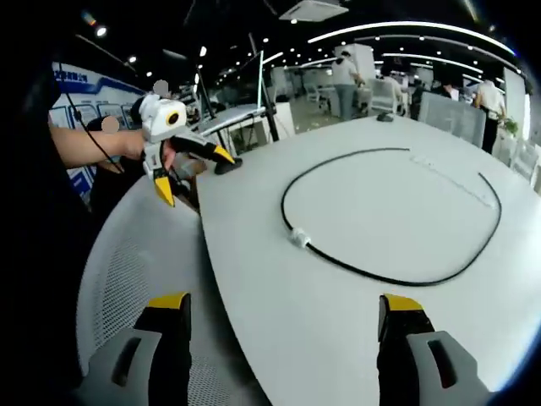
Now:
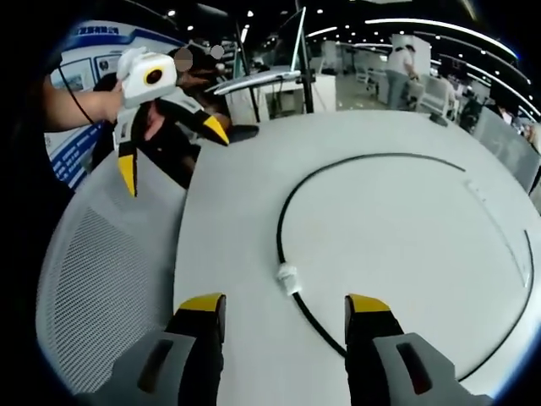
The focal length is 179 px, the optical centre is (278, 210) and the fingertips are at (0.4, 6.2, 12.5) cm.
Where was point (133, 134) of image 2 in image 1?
[161, 163]
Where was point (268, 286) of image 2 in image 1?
[285, 247]
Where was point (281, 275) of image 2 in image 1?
[294, 236]
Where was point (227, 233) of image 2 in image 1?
[244, 229]
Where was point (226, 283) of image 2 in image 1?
[252, 258]
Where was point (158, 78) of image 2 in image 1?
[176, 119]
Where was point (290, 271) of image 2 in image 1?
[299, 231]
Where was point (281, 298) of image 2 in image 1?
[298, 250]
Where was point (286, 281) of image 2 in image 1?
[298, 238]
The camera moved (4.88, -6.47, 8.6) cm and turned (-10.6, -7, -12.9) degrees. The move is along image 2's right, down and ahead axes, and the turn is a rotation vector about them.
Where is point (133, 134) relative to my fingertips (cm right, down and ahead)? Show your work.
In image 1: (161, 163)
Lens distortion: too large to triangulate
Estimated depth ≈ 15.7 cm
Right of the camera ≈ -18.6 cm
Down from the camera ≈ -9.6 cm
Offset = (right, down, depth) - fingertips = (-18.6, -9.6, 15.7) - (0.4, 6.2, 12.5) = (-19.0, -15.8, 3.2) cm
Between the fingers? no
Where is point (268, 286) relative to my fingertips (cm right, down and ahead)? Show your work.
In image 1: (285, 247)
Lens distortion: small
With the camera's turn undone = (285, 247) rotated by (10.6, 7, 12.9) degrees = (302, 217)
Disparity in y = 217 - 286 = -69 px
Pixels from centre = 217 - 210 = 7 px
Depth = (focal length · move down - pixels from centre · move ahead) / disparity = (179 · (-6.47) - 7 · 8.6) / (-69) = (-1158.13 - 60.2) / (-69) = -1218.33 / (-69) = 17.7 cm
Right of the camera ≈ -1.1 cm
Down from the camera ≈ 8.0 cm
Offset = (right, down, depth) - fingertips = (-1.1, 8.0, 17.7) - (0.4, 6.2, 12.5) = (-1.5, 1.8, 5.2) cm
Between the fingers? no
